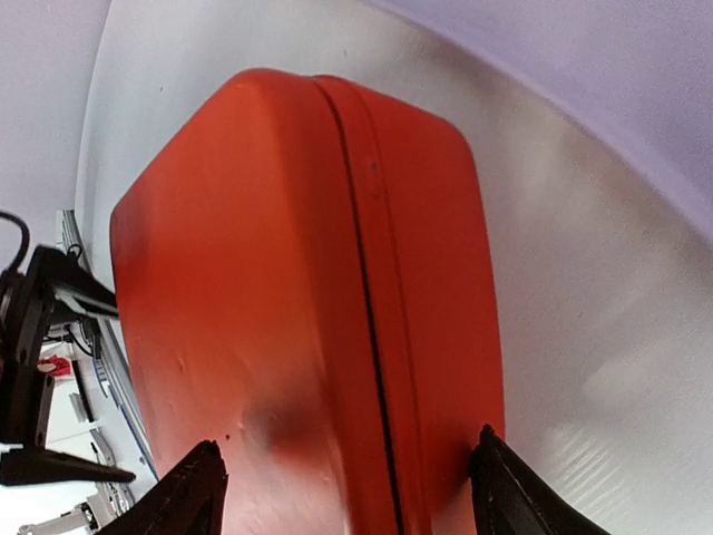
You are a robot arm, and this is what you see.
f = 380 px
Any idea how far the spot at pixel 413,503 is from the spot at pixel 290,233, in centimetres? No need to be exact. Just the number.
7
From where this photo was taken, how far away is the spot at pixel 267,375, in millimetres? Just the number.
81
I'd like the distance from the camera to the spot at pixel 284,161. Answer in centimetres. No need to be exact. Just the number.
7
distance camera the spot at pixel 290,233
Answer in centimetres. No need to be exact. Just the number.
7
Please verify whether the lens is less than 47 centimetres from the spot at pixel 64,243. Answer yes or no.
no
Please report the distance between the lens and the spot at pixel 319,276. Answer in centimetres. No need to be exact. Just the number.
7
